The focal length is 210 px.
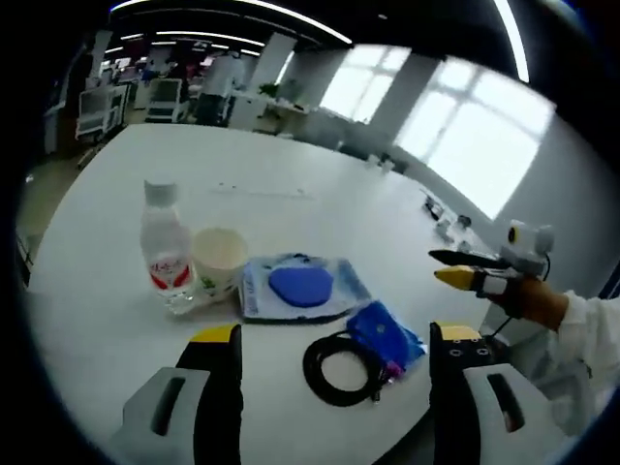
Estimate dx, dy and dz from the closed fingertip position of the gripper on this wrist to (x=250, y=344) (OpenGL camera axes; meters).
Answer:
(-0.097, -0.080, -0.095)

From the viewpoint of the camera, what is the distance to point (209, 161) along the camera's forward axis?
19.65 inches

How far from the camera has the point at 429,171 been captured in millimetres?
2339

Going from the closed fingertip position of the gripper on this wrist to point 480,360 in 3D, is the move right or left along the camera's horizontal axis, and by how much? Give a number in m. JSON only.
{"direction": "right", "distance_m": 0.069}

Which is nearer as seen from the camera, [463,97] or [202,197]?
[202,197]

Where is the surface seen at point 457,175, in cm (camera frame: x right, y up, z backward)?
(156.6, 78.0, -208.1)

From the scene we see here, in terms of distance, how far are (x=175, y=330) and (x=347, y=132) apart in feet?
8.094

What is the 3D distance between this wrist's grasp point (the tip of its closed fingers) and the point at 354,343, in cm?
18.8

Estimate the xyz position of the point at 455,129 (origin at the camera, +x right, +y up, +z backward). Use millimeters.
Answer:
(1611, 1410, -1988)

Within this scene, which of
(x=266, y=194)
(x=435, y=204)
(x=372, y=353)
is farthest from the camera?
(x=435, y=204)

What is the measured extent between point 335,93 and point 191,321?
4.543 meters

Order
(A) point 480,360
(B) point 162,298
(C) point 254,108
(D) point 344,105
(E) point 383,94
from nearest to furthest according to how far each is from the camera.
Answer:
(A) point 480,360
(B) point 162,298
(C) point 254,108
(E) point 383,94
(D) point 344,105

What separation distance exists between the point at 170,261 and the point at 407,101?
10.971 ft

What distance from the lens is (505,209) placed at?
5.491ft

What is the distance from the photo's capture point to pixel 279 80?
416.8 centimetres

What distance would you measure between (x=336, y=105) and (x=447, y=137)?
2.397m

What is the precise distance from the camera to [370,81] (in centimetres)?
283.5

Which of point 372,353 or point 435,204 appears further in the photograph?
point 435,204

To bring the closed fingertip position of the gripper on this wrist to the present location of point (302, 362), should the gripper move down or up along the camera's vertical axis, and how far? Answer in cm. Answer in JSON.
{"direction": "down", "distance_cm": 10.7}

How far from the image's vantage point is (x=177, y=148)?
1.564 ft

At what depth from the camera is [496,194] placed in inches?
68.58

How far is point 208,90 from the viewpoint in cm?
165.1

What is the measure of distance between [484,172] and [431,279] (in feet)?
7.191

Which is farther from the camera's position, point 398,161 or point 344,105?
point 344,105

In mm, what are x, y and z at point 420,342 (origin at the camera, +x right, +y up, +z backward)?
(165, -186, -313)

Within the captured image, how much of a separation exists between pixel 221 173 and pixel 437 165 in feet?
8.425

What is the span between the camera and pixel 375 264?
467 mm
